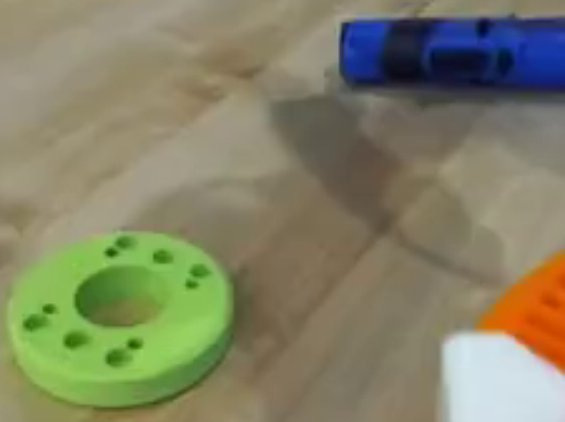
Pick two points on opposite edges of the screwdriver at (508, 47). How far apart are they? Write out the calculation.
Real size ≈ 4.4 cm
Edge pixels: (508, 16), (508, 89)
Size in pixels = 89 − 16 = 73 px
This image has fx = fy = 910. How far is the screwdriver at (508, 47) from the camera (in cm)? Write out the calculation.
Depth = focal length × real size / size in pixels = 910 × 4.4 / 73 = 54.8 cm
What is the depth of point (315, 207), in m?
0.465
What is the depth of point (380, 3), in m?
0.664
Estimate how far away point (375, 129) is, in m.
0.530
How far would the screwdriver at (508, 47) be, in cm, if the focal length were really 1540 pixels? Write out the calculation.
Depth = focal length × real size / size in pixels = 1540 × 4.4 / 73 = 92.8 cm
